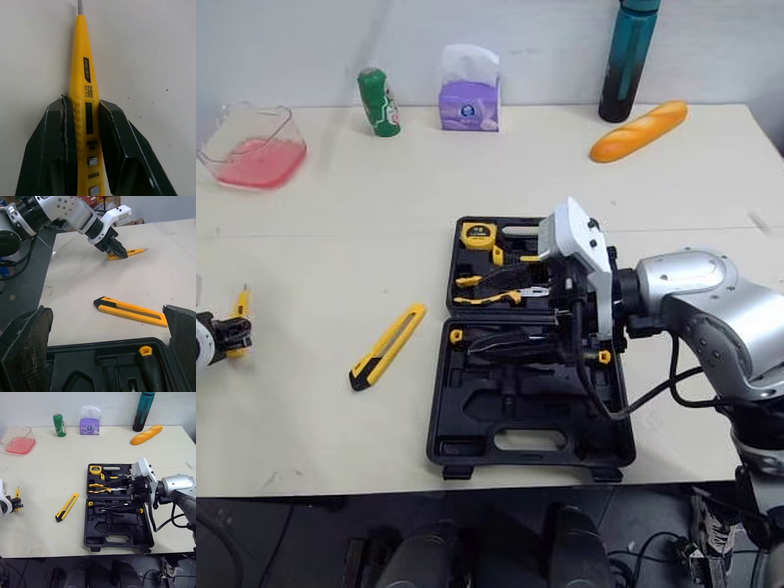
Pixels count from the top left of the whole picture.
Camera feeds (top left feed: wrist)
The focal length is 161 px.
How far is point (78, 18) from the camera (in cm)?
11.0
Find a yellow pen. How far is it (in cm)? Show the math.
Position in the image: (81, 61)
Endpoints: (69, 99), (98, 97)
Apparent size = √((98 - 69)² + (99 - 97)²) = 29 px
Actual size ≈ 1.8 cm
Distance from the camera = focal length × actual size / apparent size = 161 × 1.8 / 29 = 10.0 cm
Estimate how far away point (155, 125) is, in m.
0.09
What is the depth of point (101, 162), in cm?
8.5
